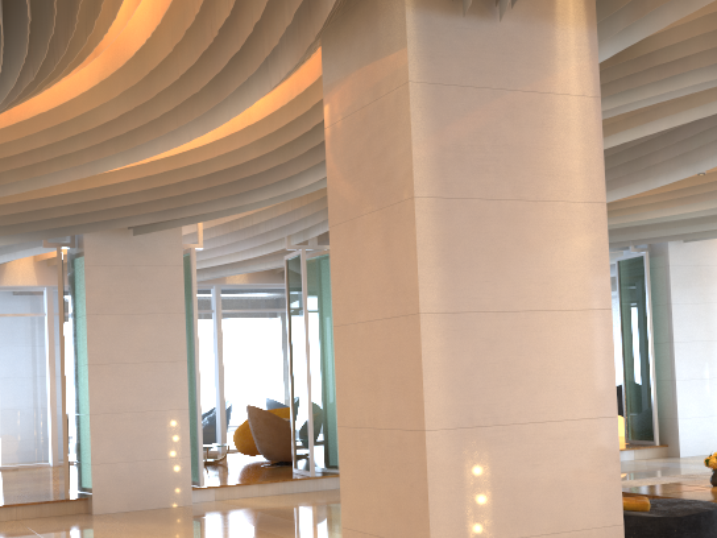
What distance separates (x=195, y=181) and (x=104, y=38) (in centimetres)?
435

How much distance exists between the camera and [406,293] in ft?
20.9

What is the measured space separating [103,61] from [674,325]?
12.0m

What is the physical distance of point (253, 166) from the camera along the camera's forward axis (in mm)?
12129

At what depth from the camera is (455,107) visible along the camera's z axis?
21.1ft

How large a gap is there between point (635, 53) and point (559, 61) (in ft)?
5.99

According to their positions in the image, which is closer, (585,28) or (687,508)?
(585,28)

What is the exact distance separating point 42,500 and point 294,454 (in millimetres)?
3705

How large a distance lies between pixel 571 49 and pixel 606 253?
3.96ft

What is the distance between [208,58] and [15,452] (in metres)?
15.3

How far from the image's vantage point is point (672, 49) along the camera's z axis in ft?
26.6

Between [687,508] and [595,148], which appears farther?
[687,508]

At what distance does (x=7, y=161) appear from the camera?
37.7ft

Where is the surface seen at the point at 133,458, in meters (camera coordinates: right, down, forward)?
(-2.84, 2.41, 15.11)

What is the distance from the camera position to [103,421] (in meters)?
15.0

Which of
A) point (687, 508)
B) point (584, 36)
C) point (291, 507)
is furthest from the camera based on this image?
point (291, 507)

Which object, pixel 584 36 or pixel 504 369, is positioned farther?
pixel 584 36

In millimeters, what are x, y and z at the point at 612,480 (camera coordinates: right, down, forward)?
(1459, 1218, 6590)

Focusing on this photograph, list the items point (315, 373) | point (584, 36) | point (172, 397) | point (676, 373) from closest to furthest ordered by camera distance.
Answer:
point (584, 36) → point (172, 397) → point (315, 373) → point (676, 373)

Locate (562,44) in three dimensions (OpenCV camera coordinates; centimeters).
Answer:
(118, -130, 675)

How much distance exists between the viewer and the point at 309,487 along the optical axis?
16.3m

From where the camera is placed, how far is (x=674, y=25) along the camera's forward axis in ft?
25.8

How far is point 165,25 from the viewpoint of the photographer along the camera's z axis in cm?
834
